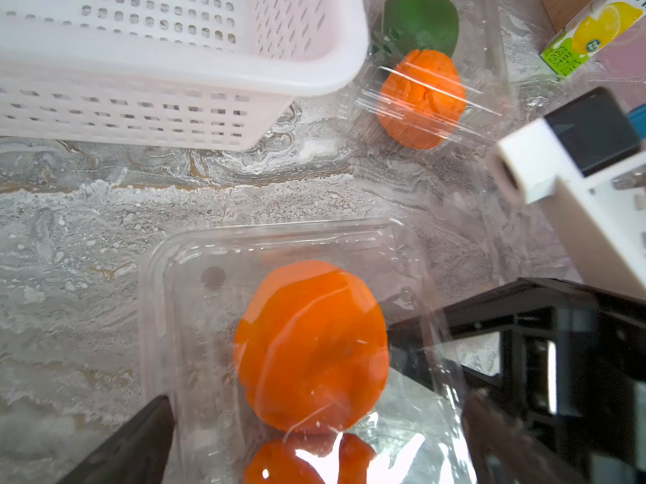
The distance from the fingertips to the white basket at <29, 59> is 13.2 cm.
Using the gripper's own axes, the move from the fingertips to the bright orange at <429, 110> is 7.9 cm to the right, 7.0 cm up and 16.8 cm forward.
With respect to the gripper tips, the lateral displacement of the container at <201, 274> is 7.2 cm to the left.
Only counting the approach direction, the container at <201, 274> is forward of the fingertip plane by 9.0 cm.
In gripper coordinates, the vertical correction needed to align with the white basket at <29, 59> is 9.3 cm up.
